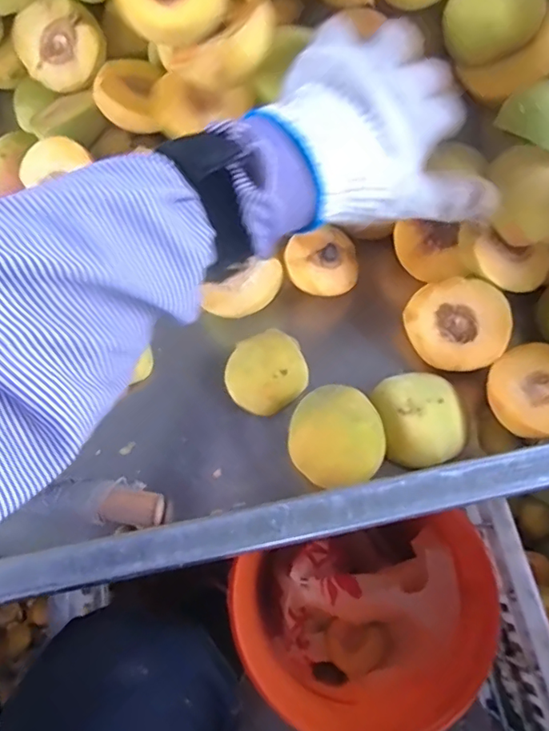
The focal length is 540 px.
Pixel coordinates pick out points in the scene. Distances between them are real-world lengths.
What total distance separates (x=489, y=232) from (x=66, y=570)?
31.7cm

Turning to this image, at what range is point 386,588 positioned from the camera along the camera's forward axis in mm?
537

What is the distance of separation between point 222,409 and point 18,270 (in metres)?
0.34

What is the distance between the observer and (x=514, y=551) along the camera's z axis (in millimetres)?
448

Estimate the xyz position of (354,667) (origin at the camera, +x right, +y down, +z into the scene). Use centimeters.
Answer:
(8.7, 32.7, 58.9)

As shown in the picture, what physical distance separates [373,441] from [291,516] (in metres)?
0.07

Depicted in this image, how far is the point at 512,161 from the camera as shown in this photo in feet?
1.06

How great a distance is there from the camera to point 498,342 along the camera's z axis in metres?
0.34

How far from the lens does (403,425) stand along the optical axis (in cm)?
33.3

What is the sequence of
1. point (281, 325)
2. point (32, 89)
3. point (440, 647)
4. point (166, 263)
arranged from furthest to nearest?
point (440, 647) > point (32, 89) > point (281, 325) > point (166, 263)

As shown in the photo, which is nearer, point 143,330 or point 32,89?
point 143,330

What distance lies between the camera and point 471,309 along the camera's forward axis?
1.144 feet

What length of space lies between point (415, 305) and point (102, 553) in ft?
0.81

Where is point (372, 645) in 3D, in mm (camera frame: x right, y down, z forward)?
(108, 308, 599)

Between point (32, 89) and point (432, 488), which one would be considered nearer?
point (432, 488)

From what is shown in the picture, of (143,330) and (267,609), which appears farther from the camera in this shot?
(267,609)

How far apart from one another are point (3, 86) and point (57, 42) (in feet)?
0.26

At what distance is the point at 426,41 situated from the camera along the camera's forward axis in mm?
328

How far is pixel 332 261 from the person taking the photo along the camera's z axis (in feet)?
1.25

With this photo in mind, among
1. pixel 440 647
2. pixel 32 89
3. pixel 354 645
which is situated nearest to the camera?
pixel 32 89

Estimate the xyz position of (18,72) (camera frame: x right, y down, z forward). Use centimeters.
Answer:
(-21.2, -24.3, 45.0)

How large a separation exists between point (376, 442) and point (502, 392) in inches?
3.25

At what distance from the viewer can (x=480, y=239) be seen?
34.0 centimetres
